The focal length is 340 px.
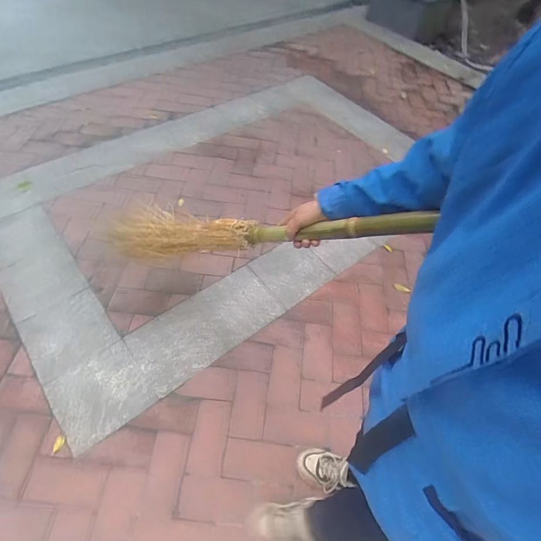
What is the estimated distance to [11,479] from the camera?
1.054m

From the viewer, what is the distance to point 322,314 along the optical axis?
1446 millimetres

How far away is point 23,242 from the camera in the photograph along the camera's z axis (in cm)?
161.3

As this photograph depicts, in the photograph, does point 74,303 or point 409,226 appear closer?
point 409,226

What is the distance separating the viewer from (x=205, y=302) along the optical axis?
1447mm

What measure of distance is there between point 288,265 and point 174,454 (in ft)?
2.872

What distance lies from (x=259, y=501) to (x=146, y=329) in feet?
2.434

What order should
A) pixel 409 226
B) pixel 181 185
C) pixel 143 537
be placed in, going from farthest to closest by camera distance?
pixel 181 185 → pixel 143 537 → pixel 409 226

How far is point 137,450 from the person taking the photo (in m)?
1.131

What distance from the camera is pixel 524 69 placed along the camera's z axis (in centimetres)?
23.8

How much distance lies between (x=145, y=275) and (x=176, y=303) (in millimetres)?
181

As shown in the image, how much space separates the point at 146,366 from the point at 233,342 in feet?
1.109

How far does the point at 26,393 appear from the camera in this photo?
47.57 inches

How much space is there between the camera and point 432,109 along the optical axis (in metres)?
2.460

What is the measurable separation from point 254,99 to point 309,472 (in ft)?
7.550

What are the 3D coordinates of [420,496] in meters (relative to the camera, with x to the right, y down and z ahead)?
(0.174, 0.262, 0.395)

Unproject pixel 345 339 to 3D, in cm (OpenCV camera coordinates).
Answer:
(30.2, 28.0, 137.4)

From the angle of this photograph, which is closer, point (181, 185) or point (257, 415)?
point (257, 415)

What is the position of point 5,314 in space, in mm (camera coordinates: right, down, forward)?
(-1095, 180, 1405)

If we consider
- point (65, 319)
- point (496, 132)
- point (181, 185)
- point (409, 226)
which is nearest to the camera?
point (496, 132)

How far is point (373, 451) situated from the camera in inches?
18.26

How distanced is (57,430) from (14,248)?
91.9cm

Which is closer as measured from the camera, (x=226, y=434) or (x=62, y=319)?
(x=226, y=434)
